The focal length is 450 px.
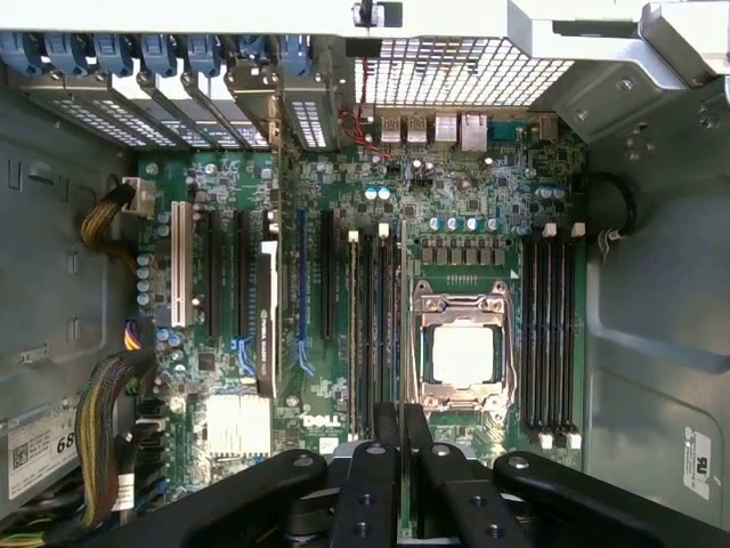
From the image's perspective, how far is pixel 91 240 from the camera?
25.7 cm

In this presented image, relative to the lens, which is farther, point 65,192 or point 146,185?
point 146,185

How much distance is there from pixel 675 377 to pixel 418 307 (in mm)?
156

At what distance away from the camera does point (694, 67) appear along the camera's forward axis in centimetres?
18.1

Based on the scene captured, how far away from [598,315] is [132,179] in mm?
332

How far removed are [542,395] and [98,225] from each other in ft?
1.017

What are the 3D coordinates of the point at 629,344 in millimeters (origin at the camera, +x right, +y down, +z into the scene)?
(165, 41, 278)

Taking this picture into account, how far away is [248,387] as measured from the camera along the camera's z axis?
0.322m

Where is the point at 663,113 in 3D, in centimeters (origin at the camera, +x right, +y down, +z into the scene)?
(14.8, -8.2, 22.0)

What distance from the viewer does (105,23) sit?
0.545ft

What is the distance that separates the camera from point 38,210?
0.757 feet

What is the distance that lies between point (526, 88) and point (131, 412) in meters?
0.333

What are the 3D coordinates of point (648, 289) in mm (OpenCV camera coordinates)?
(166, 6, 260)

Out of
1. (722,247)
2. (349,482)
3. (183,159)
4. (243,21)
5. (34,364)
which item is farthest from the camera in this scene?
(183,159)

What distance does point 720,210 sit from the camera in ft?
0.658

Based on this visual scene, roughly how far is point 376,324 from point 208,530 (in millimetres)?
245

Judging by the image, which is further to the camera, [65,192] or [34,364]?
[65,192]

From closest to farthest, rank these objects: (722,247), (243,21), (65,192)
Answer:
1. (243,21)
2. (722,247)
3. (65,192)

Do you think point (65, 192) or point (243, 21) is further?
point (65, 192)

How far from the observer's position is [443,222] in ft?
1.055

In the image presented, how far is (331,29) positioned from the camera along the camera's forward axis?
0.169 meters

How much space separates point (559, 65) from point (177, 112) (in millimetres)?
203

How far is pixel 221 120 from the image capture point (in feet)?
0.844
